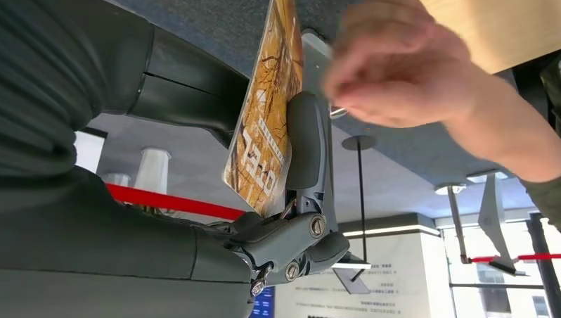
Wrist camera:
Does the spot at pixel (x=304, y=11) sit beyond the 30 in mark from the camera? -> Yes
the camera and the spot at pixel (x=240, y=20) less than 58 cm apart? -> No
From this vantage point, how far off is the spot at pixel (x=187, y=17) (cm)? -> Approximately 131.7 cm.
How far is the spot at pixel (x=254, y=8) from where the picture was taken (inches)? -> About 50.0 in from the camera.
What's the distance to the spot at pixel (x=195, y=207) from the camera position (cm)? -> That's 111.3 cm.
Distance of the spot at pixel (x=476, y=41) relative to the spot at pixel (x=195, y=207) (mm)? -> Somewhere around 944 mm.
